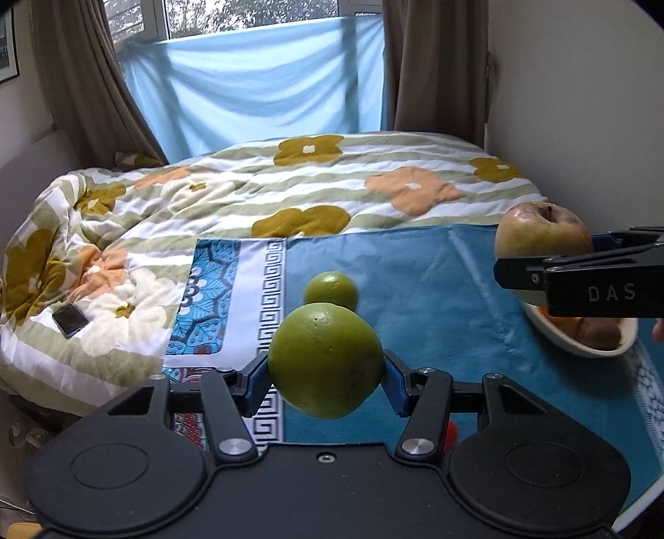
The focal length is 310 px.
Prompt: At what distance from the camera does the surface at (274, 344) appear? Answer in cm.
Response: 12.8cm from the camera.

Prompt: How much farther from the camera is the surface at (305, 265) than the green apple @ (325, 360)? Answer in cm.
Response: By about 27.8cm.

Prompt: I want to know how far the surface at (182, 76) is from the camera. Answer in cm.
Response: Roughly 117.3cm from the viewpoint.

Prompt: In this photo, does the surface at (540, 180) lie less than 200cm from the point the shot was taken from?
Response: Yes

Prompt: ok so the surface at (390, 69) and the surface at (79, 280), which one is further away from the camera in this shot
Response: The surface at (390, 69), by depth.

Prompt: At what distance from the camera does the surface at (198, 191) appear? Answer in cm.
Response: Around 96.5cm.

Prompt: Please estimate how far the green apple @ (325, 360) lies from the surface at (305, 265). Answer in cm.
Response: About 28.4cm.

